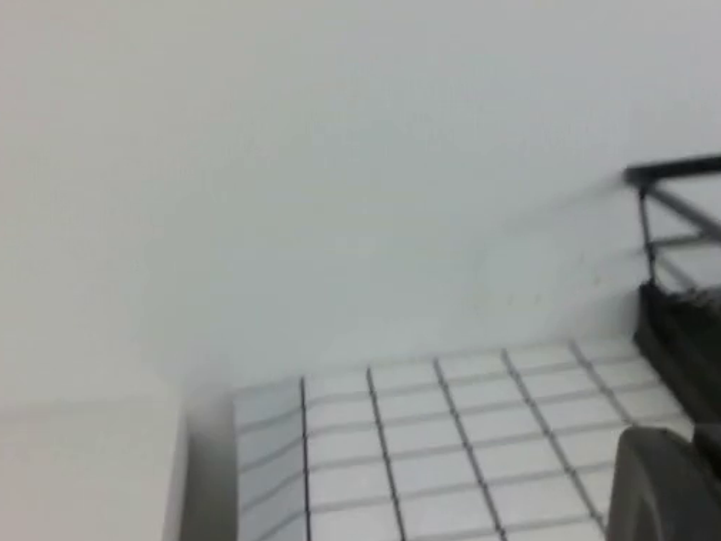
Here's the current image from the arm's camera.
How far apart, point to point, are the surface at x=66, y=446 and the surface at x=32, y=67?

roughly 248 millimeters

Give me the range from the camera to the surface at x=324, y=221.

roughly 584 millimeters

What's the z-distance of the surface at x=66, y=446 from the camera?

roughly 585 millimeters

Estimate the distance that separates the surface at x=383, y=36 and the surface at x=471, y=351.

roughly 234 millimeters

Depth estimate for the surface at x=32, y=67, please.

roughly 529 millimeters

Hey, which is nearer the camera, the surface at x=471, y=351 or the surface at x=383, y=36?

the surface at x=383, y=36

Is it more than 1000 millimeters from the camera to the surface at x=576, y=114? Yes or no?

no

